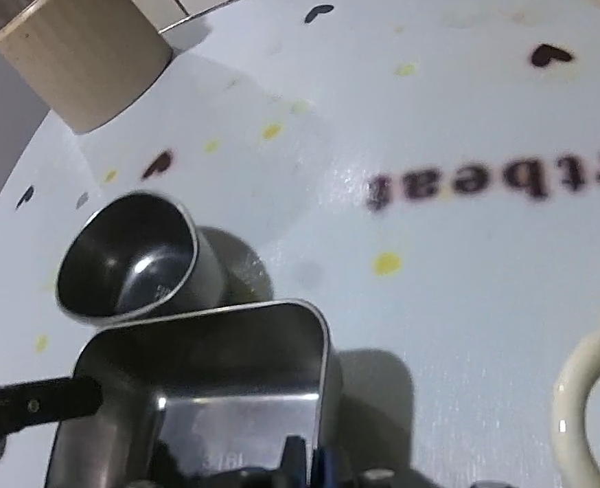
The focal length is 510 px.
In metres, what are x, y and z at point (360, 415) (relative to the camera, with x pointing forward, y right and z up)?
(0.197, 0.024, -0.069)

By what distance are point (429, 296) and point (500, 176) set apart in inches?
2.94

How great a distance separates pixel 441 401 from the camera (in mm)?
186

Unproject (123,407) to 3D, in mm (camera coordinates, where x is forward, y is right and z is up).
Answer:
(200, -77, -68)

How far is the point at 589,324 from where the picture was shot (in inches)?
6.92

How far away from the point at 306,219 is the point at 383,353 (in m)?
0.095

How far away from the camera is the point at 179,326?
0.186 m

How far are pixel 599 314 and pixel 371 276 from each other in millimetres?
105

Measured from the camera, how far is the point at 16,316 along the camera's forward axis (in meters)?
0.374

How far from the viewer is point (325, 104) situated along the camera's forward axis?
0.334m

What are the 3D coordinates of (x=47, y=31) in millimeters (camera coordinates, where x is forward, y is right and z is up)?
(394, -227, 203)

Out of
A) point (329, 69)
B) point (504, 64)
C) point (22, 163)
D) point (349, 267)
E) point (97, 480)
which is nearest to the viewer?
point (97, 480)

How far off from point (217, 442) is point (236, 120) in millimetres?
252

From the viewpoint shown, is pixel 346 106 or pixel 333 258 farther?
pixel 346 106

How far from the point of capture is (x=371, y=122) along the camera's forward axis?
303mm

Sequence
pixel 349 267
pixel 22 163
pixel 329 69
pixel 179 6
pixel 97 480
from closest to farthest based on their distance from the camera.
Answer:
pixel 97 480 < pixel 349 267 < pixel 329 69 < pixel 22 163 < pixel 179 6

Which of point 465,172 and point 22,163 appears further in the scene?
point 22,163

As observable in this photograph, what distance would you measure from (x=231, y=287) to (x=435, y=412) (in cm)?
13.3

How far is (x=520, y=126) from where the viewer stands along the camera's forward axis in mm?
251

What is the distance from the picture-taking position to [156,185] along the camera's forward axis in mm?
372

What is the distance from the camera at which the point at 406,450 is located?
0.180 m

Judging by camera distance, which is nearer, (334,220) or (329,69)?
(334,220)

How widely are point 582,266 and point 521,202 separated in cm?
4.5
